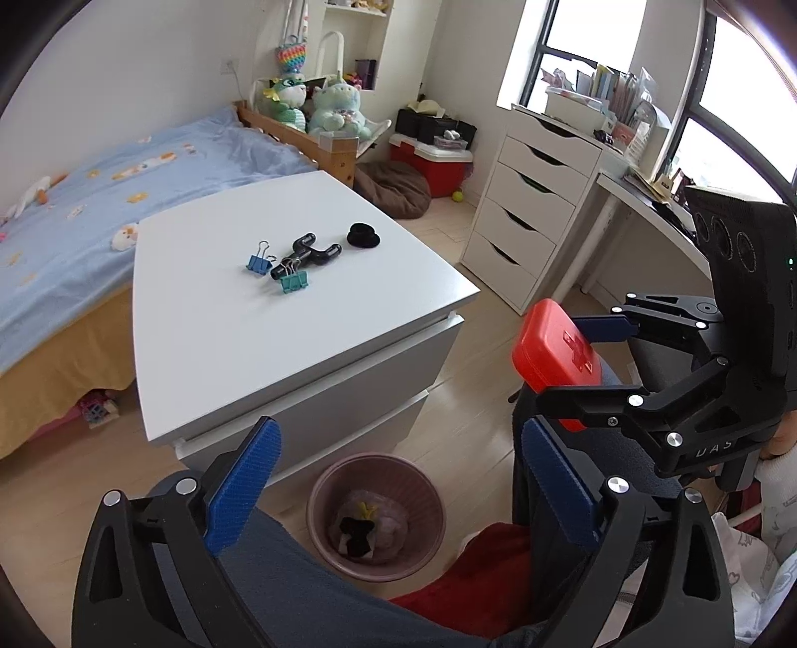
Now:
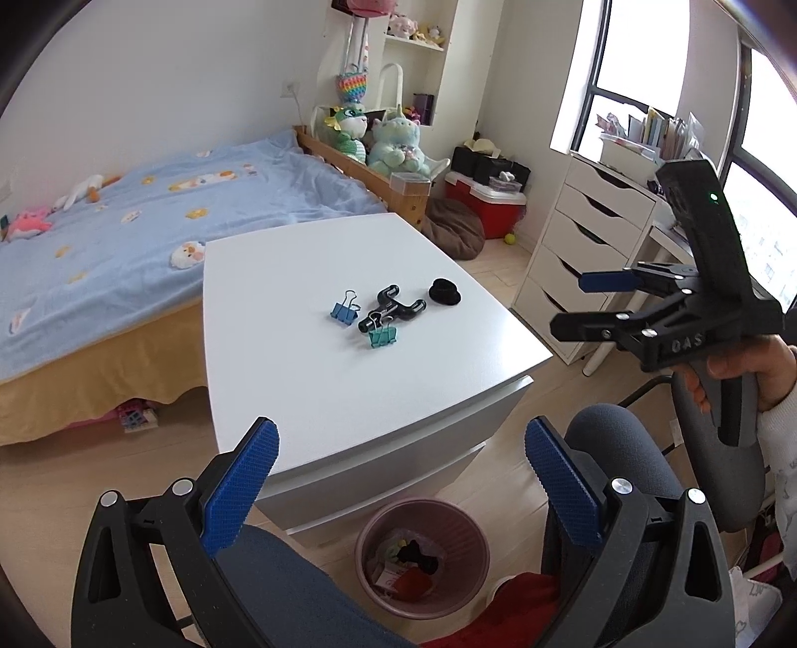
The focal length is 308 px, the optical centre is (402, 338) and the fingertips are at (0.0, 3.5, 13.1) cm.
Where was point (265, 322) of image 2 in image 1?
[186, 283]
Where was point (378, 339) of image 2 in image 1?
[288, 284]
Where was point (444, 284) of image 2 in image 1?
[361, 228]
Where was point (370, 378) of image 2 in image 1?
[280, 323]
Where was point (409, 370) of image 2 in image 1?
[321, 312]
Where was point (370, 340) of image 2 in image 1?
[282, 286]
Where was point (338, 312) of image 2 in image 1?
[253, 264]
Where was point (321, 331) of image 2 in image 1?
[236, 284]
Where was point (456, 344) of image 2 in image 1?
[373, 285]
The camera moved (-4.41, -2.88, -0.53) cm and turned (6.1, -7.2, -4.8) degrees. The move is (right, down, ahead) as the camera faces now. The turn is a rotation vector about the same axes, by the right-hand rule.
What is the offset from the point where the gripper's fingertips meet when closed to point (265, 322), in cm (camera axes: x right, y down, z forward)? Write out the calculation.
In image 1: (186, 283)
Lens distortion: too large to triangulate
Depth by eye: about 29.4 cm
Right of the camera: about -14.1 cm
Down from the camera: about -1.6 cm
Offset = (right, down, depth) - fingertips = (-14.1, -1.6, 29.4) - (0.0, 3.5, 13.1) = (-14.1, -5.1, 16.3) cm
Is that point where the fingertips would close? no
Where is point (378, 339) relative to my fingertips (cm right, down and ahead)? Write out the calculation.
In image 1: (288, 284)
Lens distortion: too large to triangulate
Depth by eye: about 29.1 cm
Right of the camera = (x - centre x) * depth / focal length = (378 - 402) * 29.1 / 308 = -2.3 cm
Down from the camera = (y - centre y) * depth / focal length = (339 - 338) * 29.1 / 308 = 0.1 cm
Offset = (right, down, depth) - fingertips = (-2.3, 0.1, 29.1) - (0.0, 3.5, 13.1) = (-2.3, -3.4, 16.0) cm
Is that point where the fingertips would close? no
